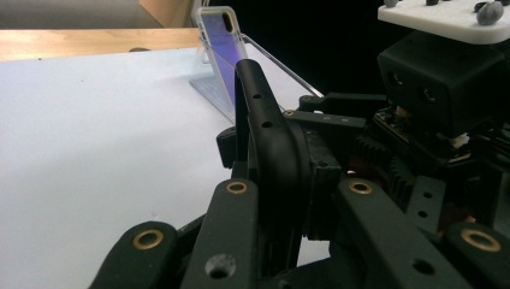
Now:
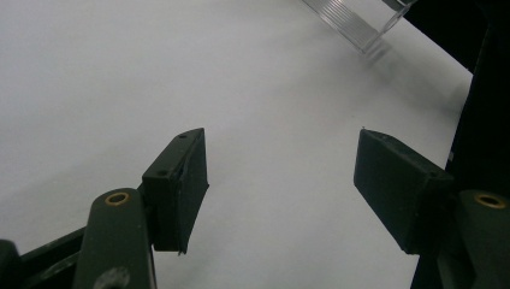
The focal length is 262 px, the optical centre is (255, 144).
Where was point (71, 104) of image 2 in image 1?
out of view
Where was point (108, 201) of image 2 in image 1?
on the gripper
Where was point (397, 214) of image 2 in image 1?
on the gripper
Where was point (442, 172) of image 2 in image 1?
on the gripper
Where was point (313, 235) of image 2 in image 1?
out of view
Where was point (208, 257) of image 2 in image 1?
out of view
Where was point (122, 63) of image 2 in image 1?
out of view
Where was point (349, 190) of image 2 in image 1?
out of view
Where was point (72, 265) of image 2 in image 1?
on the gripper
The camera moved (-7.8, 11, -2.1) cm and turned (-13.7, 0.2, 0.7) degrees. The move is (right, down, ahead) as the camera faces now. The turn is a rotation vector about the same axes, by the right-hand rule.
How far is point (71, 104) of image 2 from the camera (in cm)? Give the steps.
Match in image 1: out of view, so can't triangulate
Depth ≈ 16.7 cm
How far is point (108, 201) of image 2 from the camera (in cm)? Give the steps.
Match in image 1: it moves with the camera, so can't triangulate
Depth ≈ 7.0 cm
